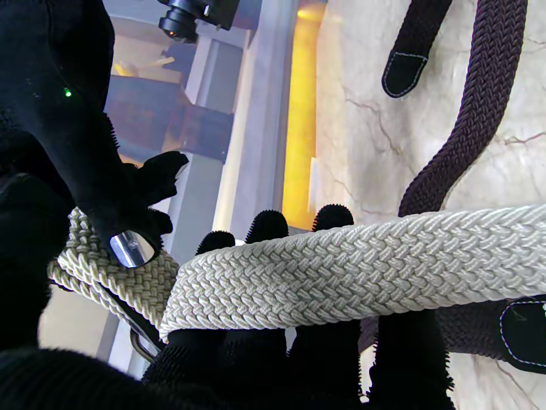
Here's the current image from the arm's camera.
(1) Can you tell how far point (457, 179) is from the camera in centimeters? Return JSON.
Solution: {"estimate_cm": 22.2}
(2) Can you tell how far the dark brown braided belt @ (476, 108) is from the camera in centimeters? Return JSON.
Solution: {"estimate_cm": 19.0}
(3) Can you tell how far point (234, 316) is from the camera in centimeters? Return JSON.
Solution: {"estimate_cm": 8.9}
(4) Can you tell how far point (364, 110) is from the camera in centimeters? Return JSON.
Solution: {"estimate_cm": 42.1}
(5) Can you tell how far point (251, 219) is from the camera in centimeters? Return JSON.
Solution: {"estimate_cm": 52.5}
(6) Can you tell how far point (333, 87) is from the camera in centimeters? Return JSON.
Solution: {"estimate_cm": 58.2}
(7) Say which is nearer to the lens: point (333, 32) or point (425, 146). Return JSON.
Solution: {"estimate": "point (425, 146)"}
